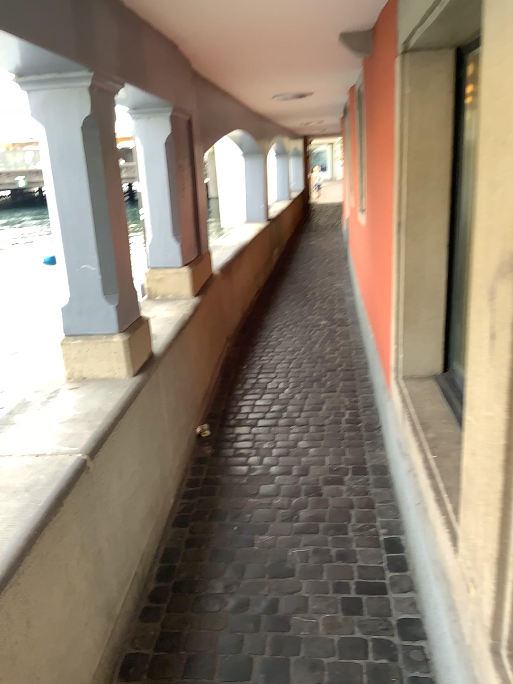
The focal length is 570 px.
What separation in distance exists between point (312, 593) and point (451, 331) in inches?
50.9

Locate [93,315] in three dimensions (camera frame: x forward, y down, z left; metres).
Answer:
(2.23, -0.08, 0.64)

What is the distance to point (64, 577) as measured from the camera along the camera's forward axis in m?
1.46

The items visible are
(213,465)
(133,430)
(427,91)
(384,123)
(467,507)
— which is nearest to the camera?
(467,507)

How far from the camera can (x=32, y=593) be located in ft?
4.27

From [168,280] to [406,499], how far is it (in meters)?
1.99

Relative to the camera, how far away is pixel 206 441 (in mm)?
3215

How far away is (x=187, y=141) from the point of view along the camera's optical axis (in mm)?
3629

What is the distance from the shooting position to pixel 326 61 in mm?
3760

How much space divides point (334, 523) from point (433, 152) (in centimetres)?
159

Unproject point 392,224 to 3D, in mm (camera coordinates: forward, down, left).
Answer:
(2570, -498, -621)

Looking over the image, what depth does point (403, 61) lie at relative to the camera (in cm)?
230

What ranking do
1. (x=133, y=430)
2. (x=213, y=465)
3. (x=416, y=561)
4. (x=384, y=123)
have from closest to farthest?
1. (x=416, y=561)
2. (x=133, y=430)
3. (x=384, y=123)
4. (x=213, y=465)

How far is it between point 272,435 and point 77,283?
1499mm

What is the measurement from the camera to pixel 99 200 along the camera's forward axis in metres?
2.14

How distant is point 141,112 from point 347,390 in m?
2.12

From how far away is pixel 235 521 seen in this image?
248 cm

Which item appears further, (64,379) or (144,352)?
(144,352)

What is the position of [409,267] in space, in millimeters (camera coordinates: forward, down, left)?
(2469, -292, -667)

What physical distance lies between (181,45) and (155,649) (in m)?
2.92

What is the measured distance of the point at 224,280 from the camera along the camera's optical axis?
446cm

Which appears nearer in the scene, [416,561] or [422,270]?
[416,561]

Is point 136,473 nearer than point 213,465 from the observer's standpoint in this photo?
Yes
